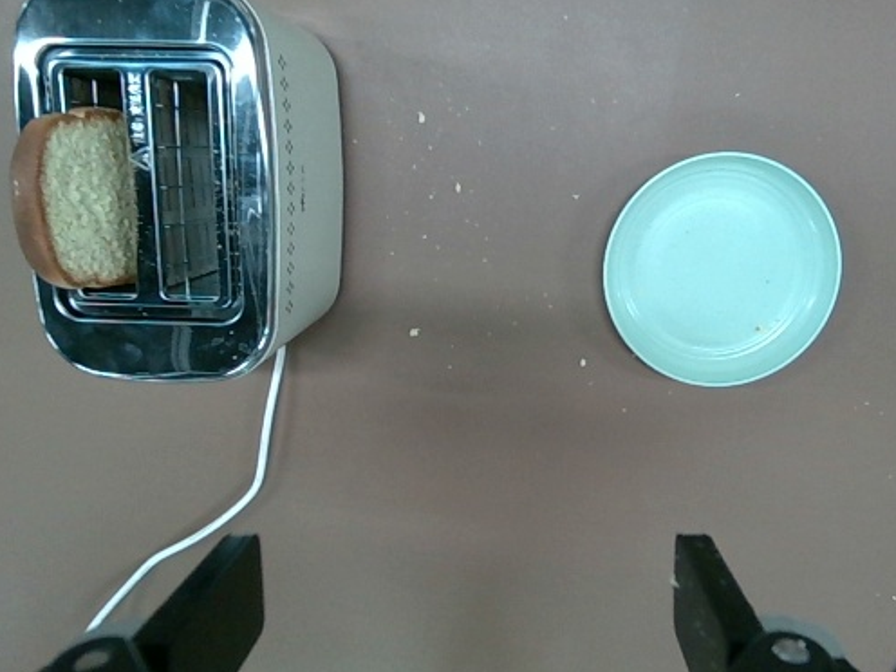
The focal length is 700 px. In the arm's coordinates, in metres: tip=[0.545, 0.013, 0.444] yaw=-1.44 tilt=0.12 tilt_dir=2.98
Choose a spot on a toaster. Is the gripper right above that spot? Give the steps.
Toaster: at (223, 87)
Spot straight below the gripper: (520, 251)
Offset right in the picture ≈ -0.166 m
Offset up in the picture ≈ 0.128 m
Picture right, in the arm's axes = (cos(yaw), sin(yaw)) = (cos(-1.44), sin(-1.44)) = (0.130, -0.991)
Picture up, in the arm's axes = (-sin(yaw), cos(yaw)) = (0.991, 0.130)
Move = offset right × picture right + offset up × picture up = -0.166 × (0.130, -0.991) + 0.128 × (0.991, 0.130) = (0.105, 0.181) m
Goal = tip + move = (0.545, 0.013) + (0.105, 0.181) = (0.650, 0.194) m
Length of the move = √(0.105² + 0.181²) = 0.209 m
Lined up (within 0.02 m)? 0.209 ≥ 0.02, so no
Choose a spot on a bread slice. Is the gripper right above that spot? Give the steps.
Bread slice: at (73, 185)
Spot straight below the gripper: (520, 251)
Offset right in the picture ≈ -0.245 m
Offset up in the picture ≈ 0.075 m
Picture right, in the arm's axes = (cos(yaw), sin(yaw)) = (cos(-1.44), sin(-1.44)) = (0.130, -0.991)
Picture up, in the arm's axes = (-sin(yaw), cos(yaw)) = (0.991, 0.130)
Move = offset right × picture right + offset up × picture up = -0.245 × (0.130, -0.991) + 0.075 × (0.991, 0.130) = (0.042, 0.253) m
Goal = tip + move = (0.545, 0.013) + (0.042, 0.253) = (0.587, 0.266) m
Length of the move = √(0.042² + 0.253²) = 0.256 m
Lined up (within 0.02 m)? 0.256 ≥ 0.02, so no
